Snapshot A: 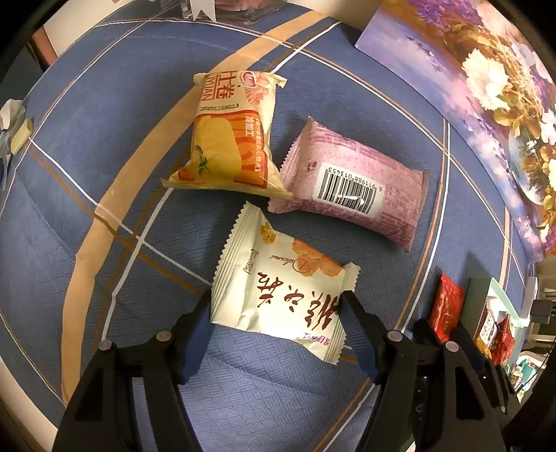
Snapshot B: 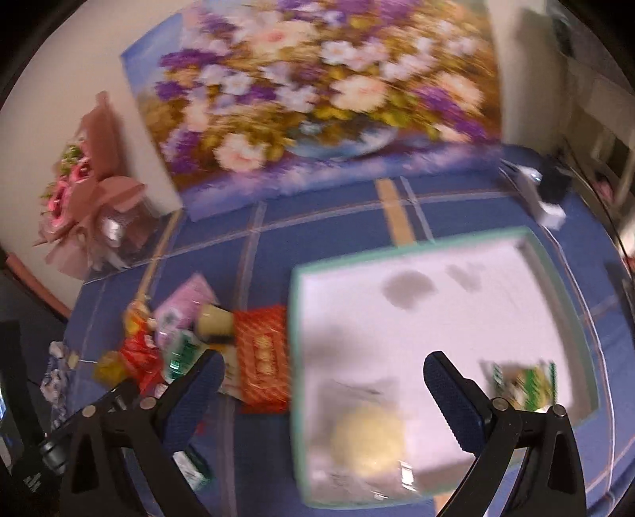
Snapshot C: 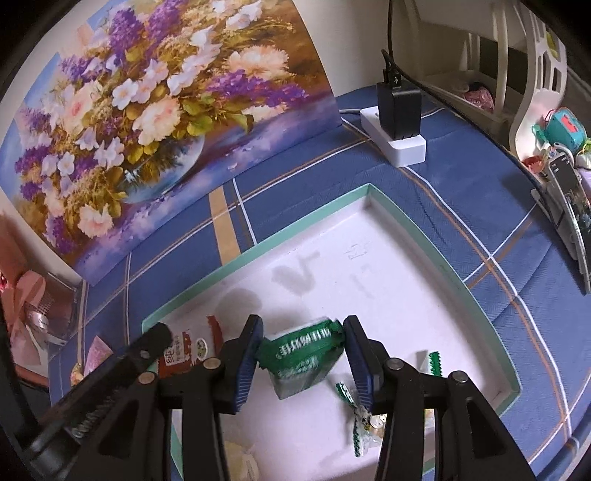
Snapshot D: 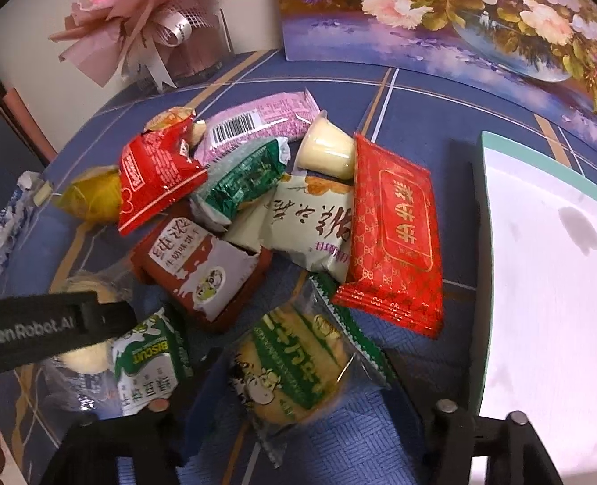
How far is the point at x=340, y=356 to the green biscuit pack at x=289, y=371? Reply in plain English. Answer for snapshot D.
It comes to 2.3 cm.
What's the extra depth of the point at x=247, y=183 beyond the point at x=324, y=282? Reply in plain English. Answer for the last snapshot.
About 2.1 cm further away.
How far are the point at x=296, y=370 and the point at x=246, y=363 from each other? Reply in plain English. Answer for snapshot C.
I'd say 2.4 cm.
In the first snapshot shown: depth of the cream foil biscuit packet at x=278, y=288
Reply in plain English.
Somewhere near 10.7 cm.
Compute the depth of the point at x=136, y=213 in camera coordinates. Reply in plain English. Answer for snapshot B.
Somewhere near 35.6 cm.
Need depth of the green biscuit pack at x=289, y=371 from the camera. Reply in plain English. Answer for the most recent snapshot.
10.5 cm.
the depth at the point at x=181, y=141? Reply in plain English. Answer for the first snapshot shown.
I'd say 12.7 cm.
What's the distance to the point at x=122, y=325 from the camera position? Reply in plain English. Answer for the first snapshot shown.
I'd say 10.7 cm.
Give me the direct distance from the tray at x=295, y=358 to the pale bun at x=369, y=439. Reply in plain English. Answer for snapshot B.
Roughly 9.8 cm.
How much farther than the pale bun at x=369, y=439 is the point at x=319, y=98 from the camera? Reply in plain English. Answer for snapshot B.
About 13.6 cm further away.
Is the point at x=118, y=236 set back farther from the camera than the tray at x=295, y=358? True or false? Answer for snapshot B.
True.
